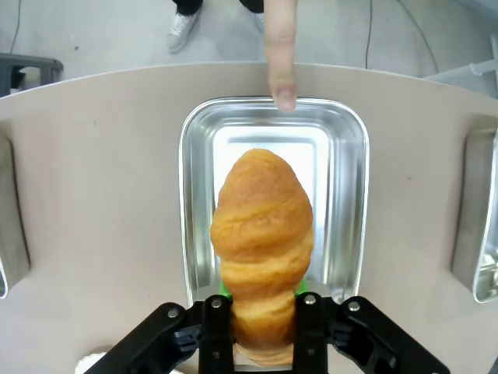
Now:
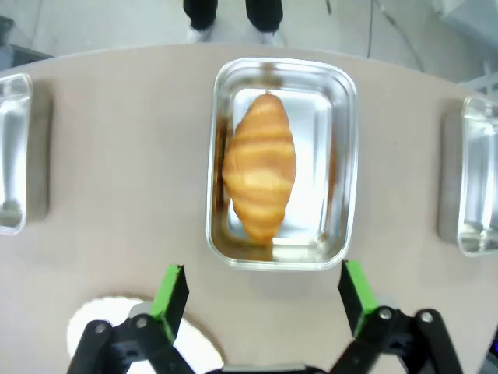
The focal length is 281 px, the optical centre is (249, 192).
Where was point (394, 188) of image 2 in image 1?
[406, 229]
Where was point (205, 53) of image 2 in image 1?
[172, 79]
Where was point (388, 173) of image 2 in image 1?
[401, 213]
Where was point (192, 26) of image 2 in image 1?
[179, 11]
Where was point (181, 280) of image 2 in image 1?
on the gripper
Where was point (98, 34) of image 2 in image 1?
[81, 28]
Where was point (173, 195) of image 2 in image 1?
[153, 253]
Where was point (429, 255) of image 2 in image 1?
[440, 291]
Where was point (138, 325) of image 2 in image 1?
on the gripper
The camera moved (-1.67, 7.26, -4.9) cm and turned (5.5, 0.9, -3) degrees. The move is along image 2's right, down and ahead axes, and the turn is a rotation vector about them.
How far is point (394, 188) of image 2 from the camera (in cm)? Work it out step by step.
Same point in image 1: (406, 229)
Lens distortion: too large to triangulate
Estimated depth ≈ 29.4 cm
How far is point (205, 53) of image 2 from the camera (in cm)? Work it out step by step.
Same point in image 1: (172, 79)
Lens distortion: too large to triangulate
Estimated depth ≈ 27.8 cm
